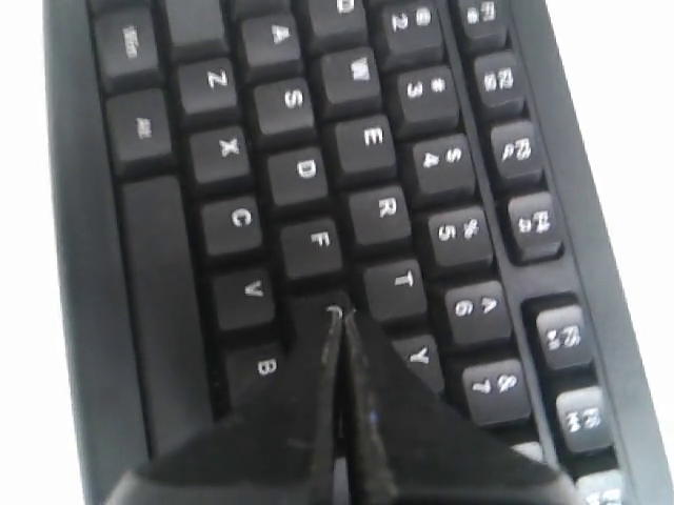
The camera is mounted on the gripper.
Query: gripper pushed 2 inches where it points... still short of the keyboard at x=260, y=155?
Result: no
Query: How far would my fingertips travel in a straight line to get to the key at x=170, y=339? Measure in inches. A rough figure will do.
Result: 2 inches
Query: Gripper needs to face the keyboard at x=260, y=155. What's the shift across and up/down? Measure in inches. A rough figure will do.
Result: 1 inch left, 2 inches up
